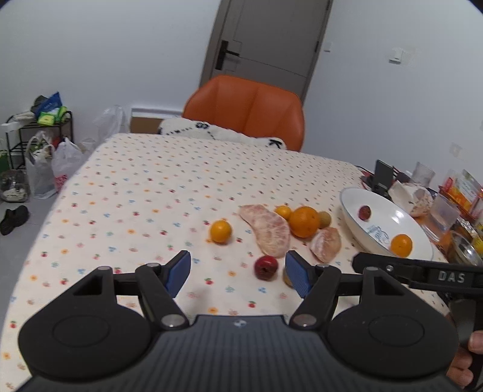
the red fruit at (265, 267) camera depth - 8.4 inches
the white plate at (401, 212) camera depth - 14.7 inches
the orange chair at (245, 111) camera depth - 33.7 inches
